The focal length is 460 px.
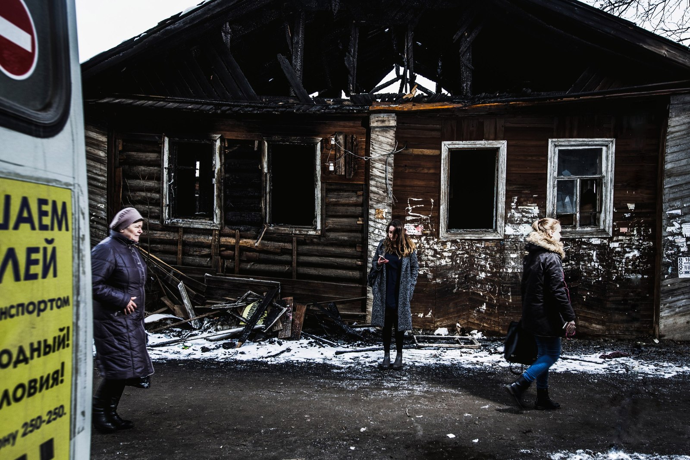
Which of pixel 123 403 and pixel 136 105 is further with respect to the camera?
pixel 136 105

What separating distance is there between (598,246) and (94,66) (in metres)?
8.84

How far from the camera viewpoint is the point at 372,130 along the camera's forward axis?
779 centimetres

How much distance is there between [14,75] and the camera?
1529 mm

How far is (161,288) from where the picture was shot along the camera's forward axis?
8.29 m

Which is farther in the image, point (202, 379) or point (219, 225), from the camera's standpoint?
point (219, 225)

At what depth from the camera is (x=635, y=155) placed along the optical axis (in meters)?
7.45

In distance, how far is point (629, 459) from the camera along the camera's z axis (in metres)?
3.61

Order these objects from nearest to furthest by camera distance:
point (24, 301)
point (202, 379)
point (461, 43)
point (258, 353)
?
point (24, 301), point (202, 379), point (258, 353), point (461, 43)

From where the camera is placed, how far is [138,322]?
3891 millimetres

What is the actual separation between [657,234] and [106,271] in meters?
7.88

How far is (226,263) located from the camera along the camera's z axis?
331 inches

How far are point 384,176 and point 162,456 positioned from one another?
17.8ft

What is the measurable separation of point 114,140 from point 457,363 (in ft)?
23.4

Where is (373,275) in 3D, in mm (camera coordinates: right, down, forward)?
(371, 595, 5934)

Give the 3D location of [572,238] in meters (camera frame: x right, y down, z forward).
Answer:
(3.76, 0.14, 7.55)

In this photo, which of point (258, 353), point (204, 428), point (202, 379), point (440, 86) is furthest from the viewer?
point (440, 86)

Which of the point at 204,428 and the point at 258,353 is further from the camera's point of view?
the point at 258,353

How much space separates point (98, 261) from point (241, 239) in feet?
15.2

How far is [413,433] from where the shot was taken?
4.04m

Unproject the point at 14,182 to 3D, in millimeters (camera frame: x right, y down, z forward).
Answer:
(-1052, -150, 1456)

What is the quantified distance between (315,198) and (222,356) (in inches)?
123

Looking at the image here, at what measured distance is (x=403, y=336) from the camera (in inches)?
232
